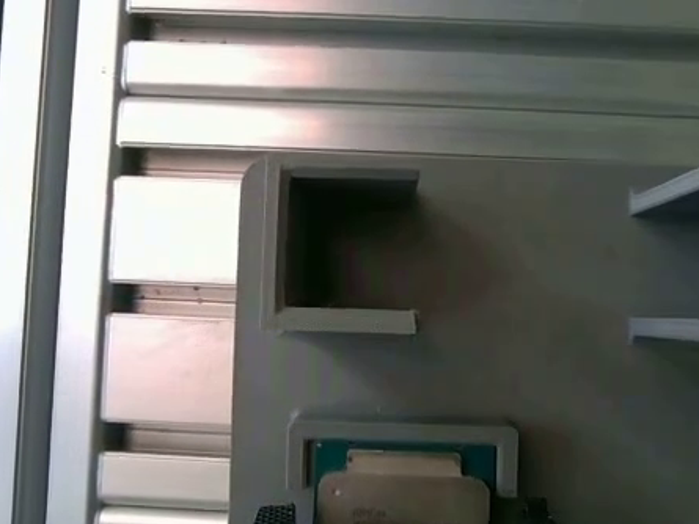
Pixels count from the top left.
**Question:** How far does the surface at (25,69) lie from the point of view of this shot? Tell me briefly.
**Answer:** Approximately 186 millimetres.

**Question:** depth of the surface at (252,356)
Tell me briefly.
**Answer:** The surface at (252,356) sits about 171 millimetres away.

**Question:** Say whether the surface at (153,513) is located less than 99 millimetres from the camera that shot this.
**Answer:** No.

